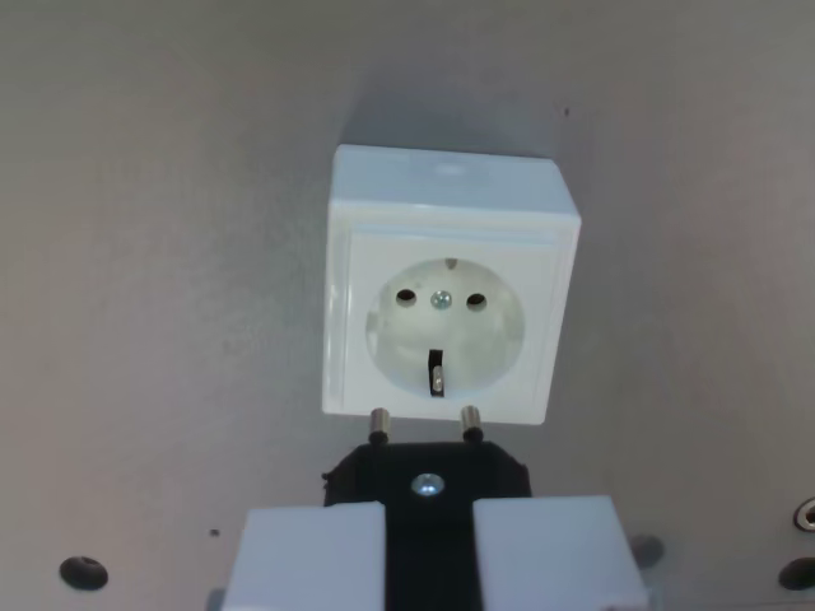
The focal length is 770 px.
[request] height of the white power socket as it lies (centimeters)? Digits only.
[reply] 5.1
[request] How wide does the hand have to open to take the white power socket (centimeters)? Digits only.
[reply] 5.8
